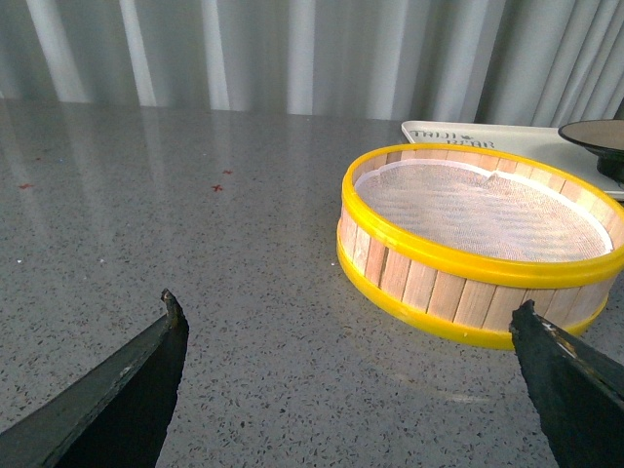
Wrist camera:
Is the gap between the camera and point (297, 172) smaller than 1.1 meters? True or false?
true
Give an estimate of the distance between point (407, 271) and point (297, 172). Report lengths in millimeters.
280 millimeters
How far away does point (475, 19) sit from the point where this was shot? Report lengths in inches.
Estimated at 24.6 inches.
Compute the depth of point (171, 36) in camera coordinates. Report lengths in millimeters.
678 millimeters.
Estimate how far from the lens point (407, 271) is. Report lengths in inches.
That's 10.1 inches.
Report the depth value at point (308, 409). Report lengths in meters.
Roughly 0.213 meters.
